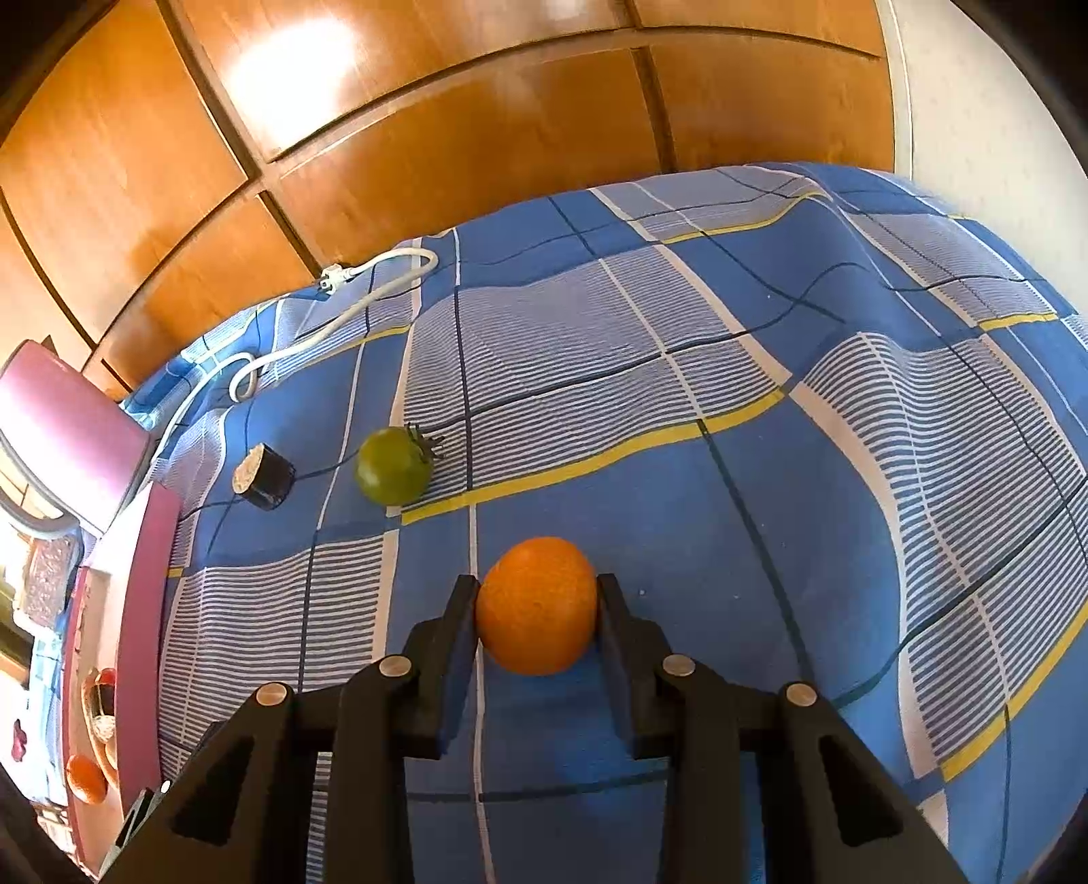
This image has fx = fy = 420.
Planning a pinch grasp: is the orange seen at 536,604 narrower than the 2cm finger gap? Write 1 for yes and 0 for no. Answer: 0
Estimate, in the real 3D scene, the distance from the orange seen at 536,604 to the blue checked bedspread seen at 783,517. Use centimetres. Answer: roughly 8.0cm
